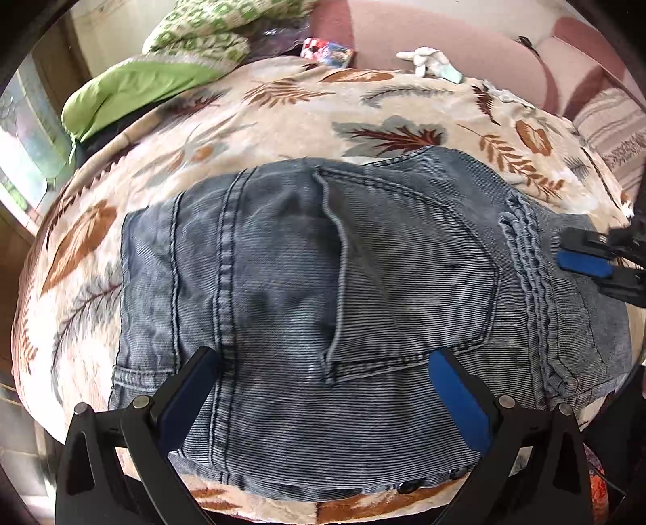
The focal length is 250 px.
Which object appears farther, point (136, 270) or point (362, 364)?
point (136, 270)

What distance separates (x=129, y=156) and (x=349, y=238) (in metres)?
0.402

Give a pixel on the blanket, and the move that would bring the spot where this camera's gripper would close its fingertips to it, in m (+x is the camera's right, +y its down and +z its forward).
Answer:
[282, 108], offset (-0.054, -0.270, 0.153)

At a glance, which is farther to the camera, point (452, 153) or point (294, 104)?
point (294, 104)

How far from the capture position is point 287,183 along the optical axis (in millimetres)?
128

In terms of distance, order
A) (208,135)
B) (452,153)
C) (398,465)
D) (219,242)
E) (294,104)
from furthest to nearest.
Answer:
(294,104) > (208,135) > (452,153) > (219,242) > (398,465)

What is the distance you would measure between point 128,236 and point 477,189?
0.931ft

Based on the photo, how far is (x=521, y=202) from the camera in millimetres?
157

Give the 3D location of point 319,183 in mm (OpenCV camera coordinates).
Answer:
(-1, -52, 129)

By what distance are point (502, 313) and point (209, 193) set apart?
0.649 feet

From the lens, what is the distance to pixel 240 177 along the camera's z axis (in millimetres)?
138

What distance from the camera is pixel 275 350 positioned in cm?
10.5

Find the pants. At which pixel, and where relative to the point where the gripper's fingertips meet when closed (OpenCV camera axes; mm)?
(323, 282), offset (1, -33, -22)

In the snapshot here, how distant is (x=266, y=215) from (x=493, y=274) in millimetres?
148

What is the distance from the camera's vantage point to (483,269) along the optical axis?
0.138m

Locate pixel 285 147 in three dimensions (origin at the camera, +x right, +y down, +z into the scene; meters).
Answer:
(-0.038, -0.137, 0.233)

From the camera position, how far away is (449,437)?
0.093 m

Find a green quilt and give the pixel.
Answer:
(133, 89)

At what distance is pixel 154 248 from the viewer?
0.125m

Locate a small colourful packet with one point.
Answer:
(327, 50)

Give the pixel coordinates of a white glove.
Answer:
(424,56)

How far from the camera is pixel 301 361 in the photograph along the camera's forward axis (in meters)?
0.103

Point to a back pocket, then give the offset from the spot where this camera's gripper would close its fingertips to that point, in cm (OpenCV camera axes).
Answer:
(408, 282), offset (4.5, -3.2, -0.7)
